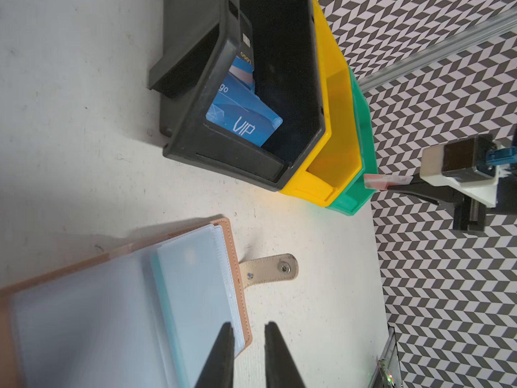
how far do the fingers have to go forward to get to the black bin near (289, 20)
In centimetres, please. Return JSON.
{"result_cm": 21.3}

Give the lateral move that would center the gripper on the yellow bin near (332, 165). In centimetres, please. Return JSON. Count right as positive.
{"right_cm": 12.8}

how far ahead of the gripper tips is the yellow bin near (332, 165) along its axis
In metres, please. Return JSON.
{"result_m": 0.233}

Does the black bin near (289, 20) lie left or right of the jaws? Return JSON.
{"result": "right"}

